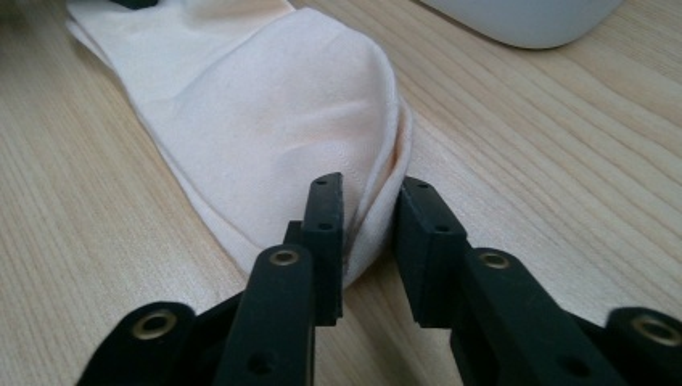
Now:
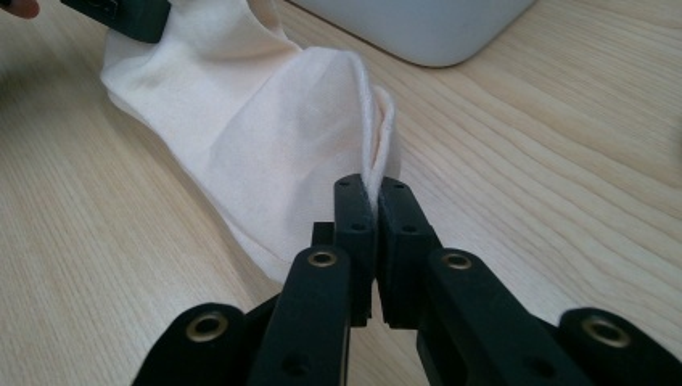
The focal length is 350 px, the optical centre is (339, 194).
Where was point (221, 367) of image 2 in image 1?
on the gripper
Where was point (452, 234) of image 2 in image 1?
[576, 294]
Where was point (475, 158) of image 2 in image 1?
[597, 181]
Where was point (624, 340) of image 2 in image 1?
on the gripper
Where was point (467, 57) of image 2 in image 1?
[577, 36]
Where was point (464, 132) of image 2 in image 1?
[577, 143]
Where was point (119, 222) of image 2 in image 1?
[109, 253]
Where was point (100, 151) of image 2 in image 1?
[83, 149]
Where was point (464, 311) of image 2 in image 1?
on the gripper
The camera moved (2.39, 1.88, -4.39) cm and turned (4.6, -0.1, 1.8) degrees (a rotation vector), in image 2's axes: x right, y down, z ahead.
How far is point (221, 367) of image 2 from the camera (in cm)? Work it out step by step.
Same point in image 1: it moves with the camera, so can't triangulate
Estimated depth ≈ 5.2 cm
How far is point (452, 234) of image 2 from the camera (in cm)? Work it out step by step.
Same point in image 1: (576, 294)
Lens distortion: small
Corrected for the turn = (576, 294) rotated by (-4.6, 0.1, -1.8) degrees = (587, 317)
Parallax in x = 587 - 452 = 135 px
Pixels from centre = 587 - 339 = 248 px
Depth = (focal length · move right - pixels from centre · move ahead) / parallax = (350 · 2.39 - 248 · (-4.39)) / 135 = (836.5 - (-1088.72)) / 135 = 1925.22 / 135 = 14.3 cm
